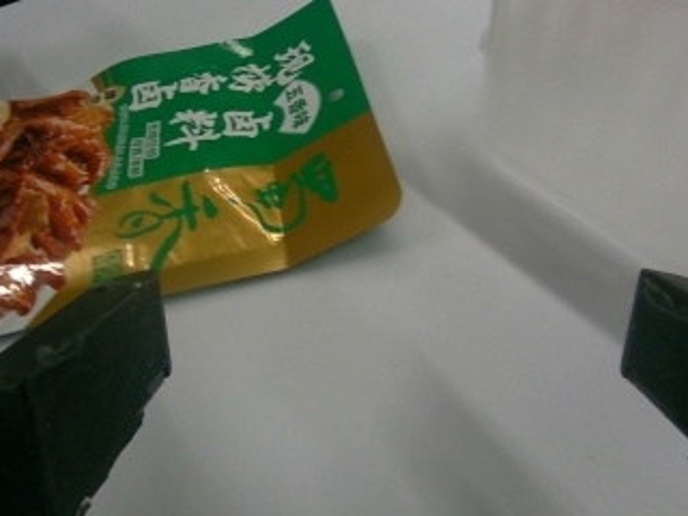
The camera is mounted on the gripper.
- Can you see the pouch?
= Yes.
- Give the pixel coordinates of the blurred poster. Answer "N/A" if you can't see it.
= N/A
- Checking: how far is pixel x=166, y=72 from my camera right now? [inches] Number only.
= 10.0
